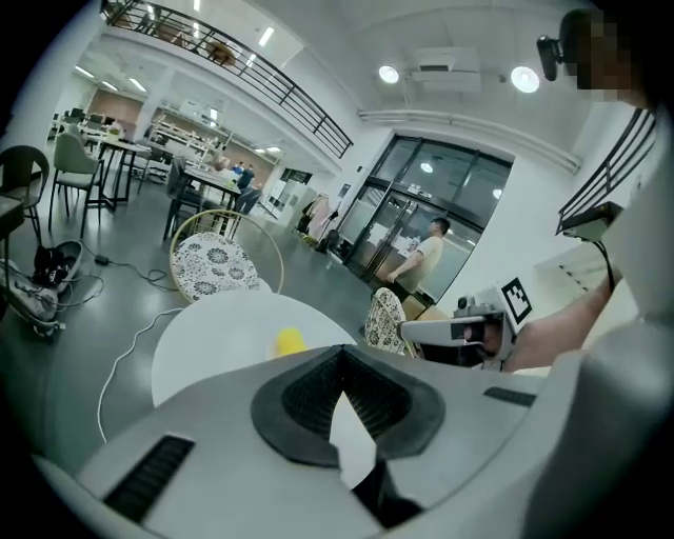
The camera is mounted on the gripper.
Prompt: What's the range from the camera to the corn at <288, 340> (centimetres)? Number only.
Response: 29.6

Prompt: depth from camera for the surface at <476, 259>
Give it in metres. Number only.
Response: 2.430

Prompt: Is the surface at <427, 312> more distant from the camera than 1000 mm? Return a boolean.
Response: true

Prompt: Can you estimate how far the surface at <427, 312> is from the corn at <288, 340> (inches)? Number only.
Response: 103.2

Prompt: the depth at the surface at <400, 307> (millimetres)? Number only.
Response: 687

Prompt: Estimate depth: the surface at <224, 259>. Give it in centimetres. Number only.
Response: 67.6

